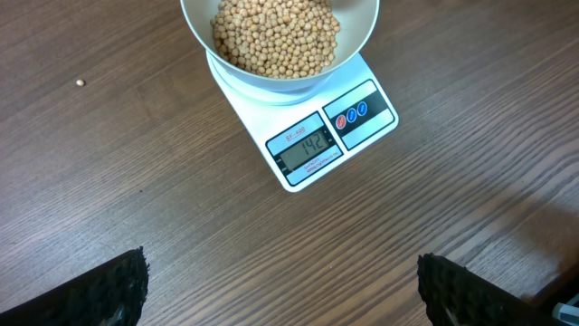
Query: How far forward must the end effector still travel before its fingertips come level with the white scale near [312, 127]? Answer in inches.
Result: 9.0
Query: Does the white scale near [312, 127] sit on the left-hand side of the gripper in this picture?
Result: no
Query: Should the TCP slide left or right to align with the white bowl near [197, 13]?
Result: left
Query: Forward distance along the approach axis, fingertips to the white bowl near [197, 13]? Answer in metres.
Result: 0.218
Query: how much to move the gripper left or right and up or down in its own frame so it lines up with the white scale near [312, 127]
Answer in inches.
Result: 0.9 right, 1.2 down
